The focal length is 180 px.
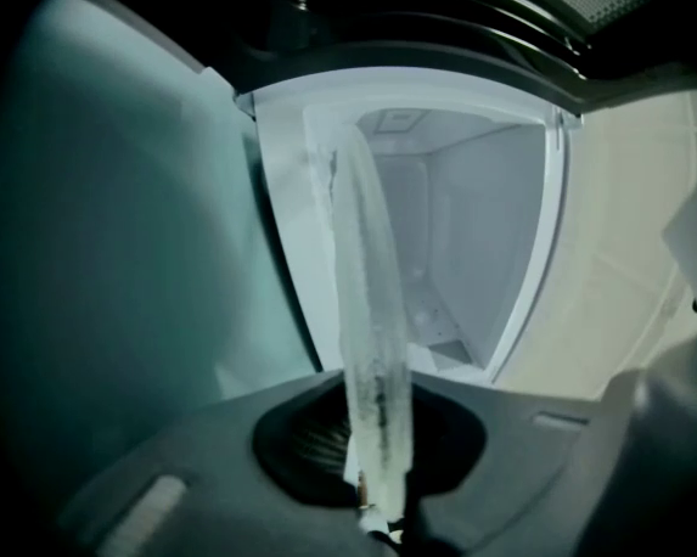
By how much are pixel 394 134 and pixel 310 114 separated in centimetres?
19.4

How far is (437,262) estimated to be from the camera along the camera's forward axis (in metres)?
0.34

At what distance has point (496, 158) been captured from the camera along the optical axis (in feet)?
0.45

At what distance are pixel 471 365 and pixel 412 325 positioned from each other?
0.383ft

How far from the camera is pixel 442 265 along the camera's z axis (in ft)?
1.04

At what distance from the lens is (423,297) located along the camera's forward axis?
0.35 m

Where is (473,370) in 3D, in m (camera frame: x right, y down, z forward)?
(0.174, 0.130, 0.211)

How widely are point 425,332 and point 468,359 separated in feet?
0.27

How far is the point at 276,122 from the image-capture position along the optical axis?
3.44 inches

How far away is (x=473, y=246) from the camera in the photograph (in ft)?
0.70

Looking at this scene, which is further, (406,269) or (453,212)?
(406,269)

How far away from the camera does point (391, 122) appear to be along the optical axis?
18.4 cm

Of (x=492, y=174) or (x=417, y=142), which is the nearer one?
(x=492, y=174)

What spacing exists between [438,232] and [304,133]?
29.6 centimetres

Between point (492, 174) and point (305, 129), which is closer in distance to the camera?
point (305, 129)

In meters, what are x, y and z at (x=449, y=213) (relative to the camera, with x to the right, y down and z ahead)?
(0.164, -0.106, 0.267)

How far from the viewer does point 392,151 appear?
27.5 cm
